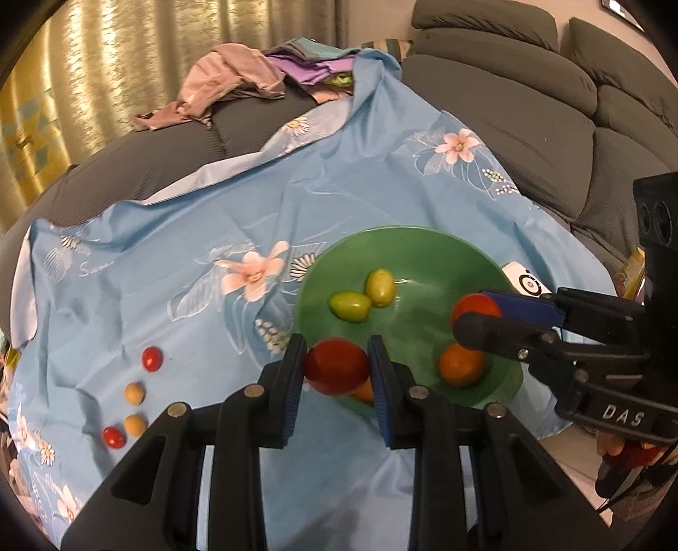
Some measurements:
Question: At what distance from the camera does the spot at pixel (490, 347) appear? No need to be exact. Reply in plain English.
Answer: Relative to the camera, the spot at pixel (490, 347) sits at a depth of 101 millimetres.

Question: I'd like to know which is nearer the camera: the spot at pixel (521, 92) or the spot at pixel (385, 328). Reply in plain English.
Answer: Between the spot at pixel (521, 92) and the spot at pixel (385, 328), the lens is nearest to the spot at pixel (385, 328).

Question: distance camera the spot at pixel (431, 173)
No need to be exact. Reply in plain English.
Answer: The estimated depth of the spot at pixel (431, 173) from the camera is 543 millimetres.

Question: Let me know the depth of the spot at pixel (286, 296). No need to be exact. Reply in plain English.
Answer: From the viewpoint of this photo, the spot at pixel (286, 296) is 306 millimetres away.

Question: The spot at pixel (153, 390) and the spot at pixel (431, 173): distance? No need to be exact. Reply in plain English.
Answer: The spot at pixel (153, 390) and the spot at pixel (431, 173) are 652 millimetres apart.

